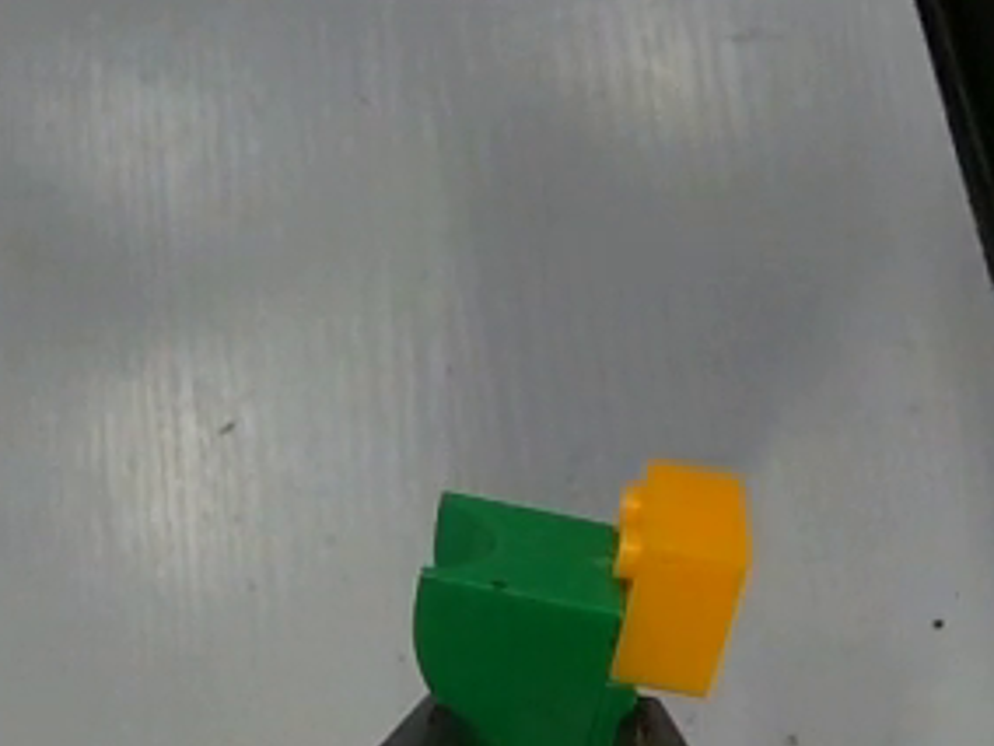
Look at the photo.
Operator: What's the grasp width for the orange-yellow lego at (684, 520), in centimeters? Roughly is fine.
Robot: 1 centimeter
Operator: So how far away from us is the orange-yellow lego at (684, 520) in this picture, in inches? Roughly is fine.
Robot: 5 inches
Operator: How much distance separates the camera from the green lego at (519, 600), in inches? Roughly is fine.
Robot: 5 inches
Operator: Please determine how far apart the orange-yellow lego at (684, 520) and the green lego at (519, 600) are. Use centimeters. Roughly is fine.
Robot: 2 centimeters
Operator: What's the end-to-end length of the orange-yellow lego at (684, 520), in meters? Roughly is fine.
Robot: 0.02 meters
